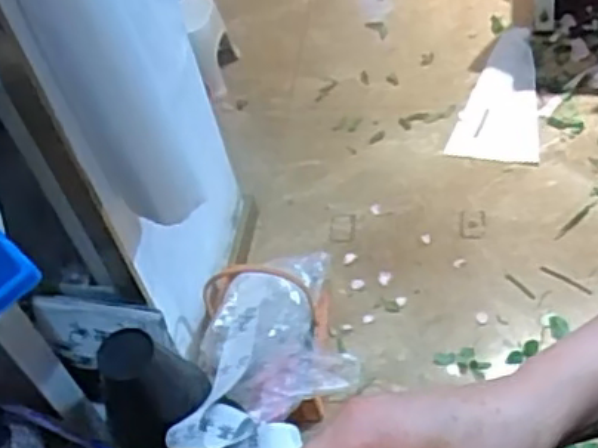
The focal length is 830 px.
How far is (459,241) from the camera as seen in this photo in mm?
1682

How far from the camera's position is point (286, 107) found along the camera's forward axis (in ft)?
6.613

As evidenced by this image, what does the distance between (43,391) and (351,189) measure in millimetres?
798

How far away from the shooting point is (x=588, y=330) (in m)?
0.374

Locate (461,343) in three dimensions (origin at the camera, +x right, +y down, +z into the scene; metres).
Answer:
(0.303, 0.223, 1.523)

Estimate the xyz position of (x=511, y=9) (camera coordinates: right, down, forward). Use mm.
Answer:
(563, -565, 2176)

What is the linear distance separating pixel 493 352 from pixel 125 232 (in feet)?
2.287

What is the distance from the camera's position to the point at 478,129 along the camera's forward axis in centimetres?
187.7

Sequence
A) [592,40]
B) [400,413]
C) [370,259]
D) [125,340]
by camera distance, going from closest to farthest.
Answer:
[400,413], [125,340], [370,259], [592,40]

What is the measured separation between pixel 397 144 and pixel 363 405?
160.6cm

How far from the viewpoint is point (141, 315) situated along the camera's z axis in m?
1.301

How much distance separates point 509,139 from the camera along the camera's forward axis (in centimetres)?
184.4

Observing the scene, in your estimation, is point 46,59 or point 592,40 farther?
point 592,40

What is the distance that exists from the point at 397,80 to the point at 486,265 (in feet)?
1.971

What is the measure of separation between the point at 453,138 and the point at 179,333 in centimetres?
80.4

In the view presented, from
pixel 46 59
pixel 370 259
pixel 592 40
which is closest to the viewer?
pixel 46 59

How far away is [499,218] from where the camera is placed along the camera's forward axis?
171.0 centimetres

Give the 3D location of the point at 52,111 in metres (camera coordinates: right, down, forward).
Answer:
(-0.294, -0.135, 1.043)

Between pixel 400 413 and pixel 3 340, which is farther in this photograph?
pixel 3 340

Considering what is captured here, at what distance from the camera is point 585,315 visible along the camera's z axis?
5.042 feet

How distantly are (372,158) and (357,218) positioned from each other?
0.171 m

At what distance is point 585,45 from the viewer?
199.9cm
